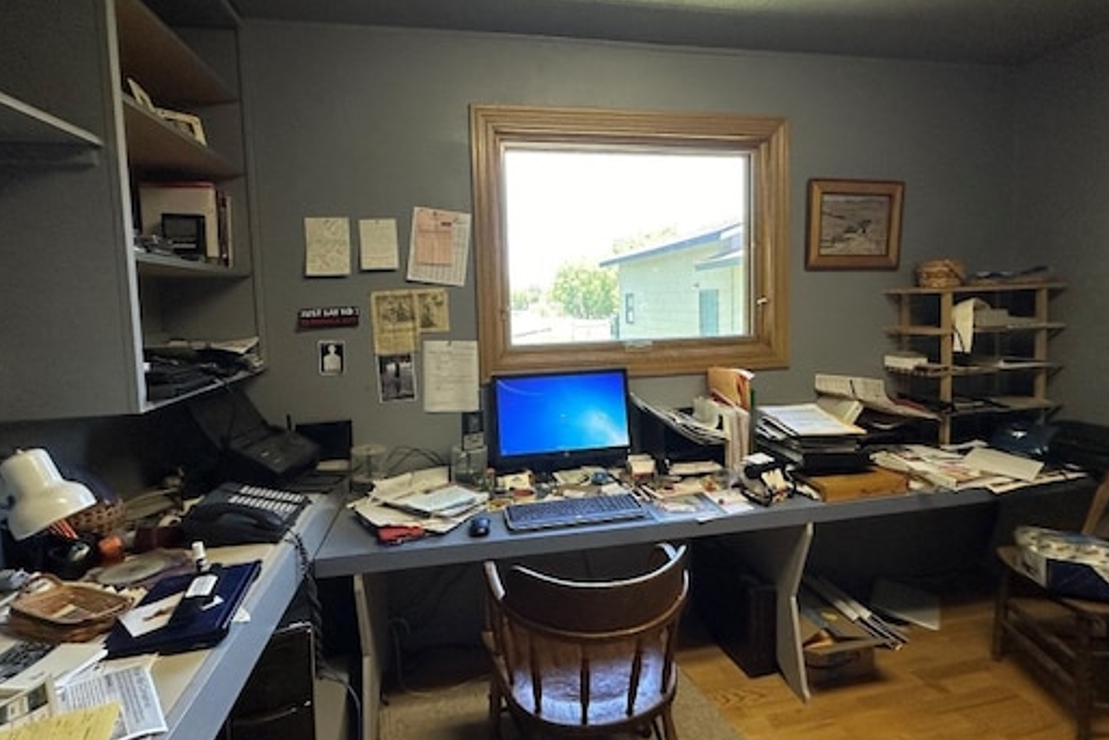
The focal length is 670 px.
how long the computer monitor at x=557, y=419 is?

Roughly 0.43 m.

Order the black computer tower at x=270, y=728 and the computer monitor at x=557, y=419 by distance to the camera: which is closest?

The black computer tower.

